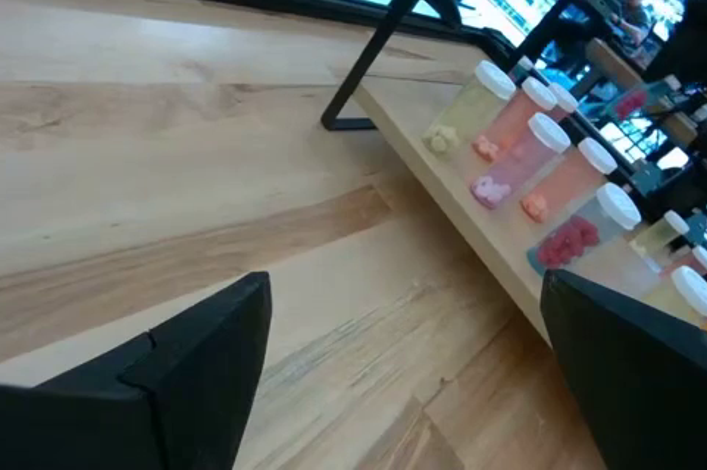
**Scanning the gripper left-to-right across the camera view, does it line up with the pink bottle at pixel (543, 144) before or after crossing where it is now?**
after

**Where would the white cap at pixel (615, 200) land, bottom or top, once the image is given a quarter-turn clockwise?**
bottom

